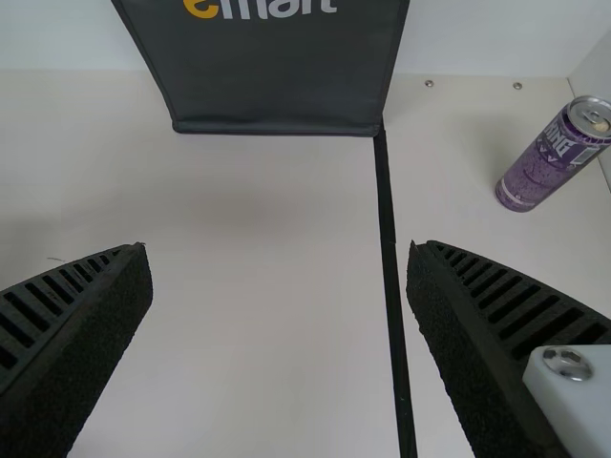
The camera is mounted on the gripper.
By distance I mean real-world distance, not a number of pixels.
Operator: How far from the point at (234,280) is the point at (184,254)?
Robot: It's about 7.2cm.
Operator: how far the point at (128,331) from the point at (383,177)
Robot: I'd say 45.1cm.
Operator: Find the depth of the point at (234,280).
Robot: 44.8cm from the camera.
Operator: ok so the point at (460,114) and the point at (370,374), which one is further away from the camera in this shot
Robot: It's the point at (460,114).
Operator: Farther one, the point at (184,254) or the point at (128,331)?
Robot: It would be the point at (184,254).
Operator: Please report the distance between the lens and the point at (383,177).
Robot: 51.2cm or so.
